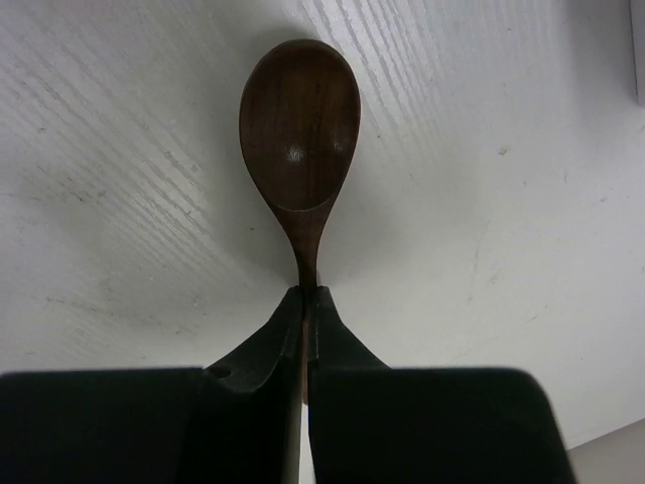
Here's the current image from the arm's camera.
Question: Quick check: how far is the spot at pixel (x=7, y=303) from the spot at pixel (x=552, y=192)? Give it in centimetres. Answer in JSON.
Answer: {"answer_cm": 19.5}

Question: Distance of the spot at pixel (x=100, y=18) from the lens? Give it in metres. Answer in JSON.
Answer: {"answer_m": 0.091}

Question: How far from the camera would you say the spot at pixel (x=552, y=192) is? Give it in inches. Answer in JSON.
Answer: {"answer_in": 5.7}

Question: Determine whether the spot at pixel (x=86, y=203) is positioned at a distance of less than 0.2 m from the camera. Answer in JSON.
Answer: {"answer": true}

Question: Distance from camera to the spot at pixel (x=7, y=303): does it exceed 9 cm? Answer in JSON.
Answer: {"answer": true}

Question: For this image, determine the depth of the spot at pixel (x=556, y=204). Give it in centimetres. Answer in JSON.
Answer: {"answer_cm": 15.0}

